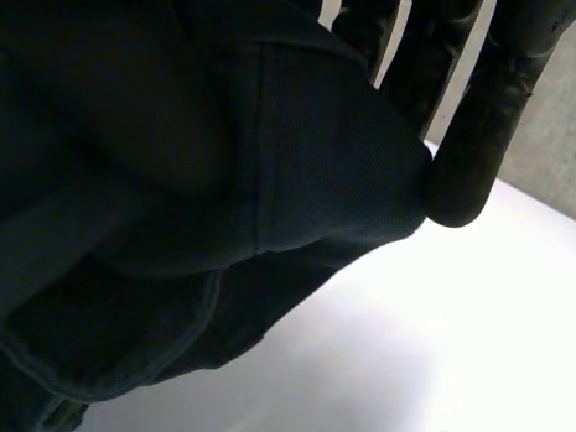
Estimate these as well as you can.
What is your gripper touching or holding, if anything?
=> A dark piece of fabric
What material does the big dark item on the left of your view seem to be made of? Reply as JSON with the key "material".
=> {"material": "woven fabric"}
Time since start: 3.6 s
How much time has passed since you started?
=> 3.6 seconds have passed since the start.
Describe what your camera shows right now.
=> Dark, seamed fabric fills much of the view beside black gripper fingers, with a bright white surface below and a greyish area at the upper right.
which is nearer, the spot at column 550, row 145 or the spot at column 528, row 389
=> The closer one is the spot at column 528, row 389.
